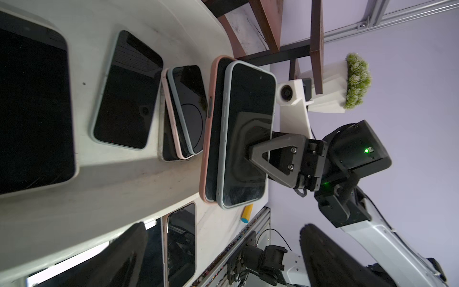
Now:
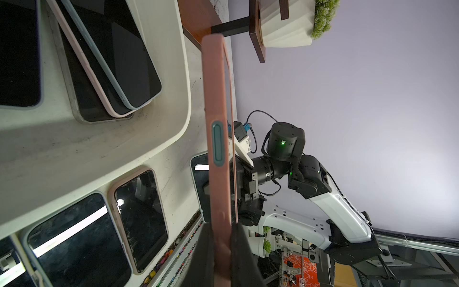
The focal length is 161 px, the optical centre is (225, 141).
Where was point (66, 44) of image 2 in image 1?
[166, 111]
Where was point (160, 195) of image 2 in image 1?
[196, 226]
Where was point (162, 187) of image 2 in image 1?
[198, 220]
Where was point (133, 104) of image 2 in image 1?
[194, 150]
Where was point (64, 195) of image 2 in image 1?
[154, 213]
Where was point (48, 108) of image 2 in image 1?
[146, 149]
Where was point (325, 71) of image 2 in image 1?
hidden
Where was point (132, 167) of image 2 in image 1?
[188, 201]
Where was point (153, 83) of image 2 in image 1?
hidden
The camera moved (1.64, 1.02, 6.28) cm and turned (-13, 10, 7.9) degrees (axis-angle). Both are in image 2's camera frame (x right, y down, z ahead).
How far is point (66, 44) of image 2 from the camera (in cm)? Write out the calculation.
In image 1: (166, 111)
Lens distortion: small, but non-square pixels can throw off triangulation
Estimated depth ≈ 17.5 cm
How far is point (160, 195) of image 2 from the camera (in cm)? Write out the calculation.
In image 1: (196, 226)
Lens distortion: small, but non-square pixels can throw off triangulation
Estimated depth ≈ 30.4 cm
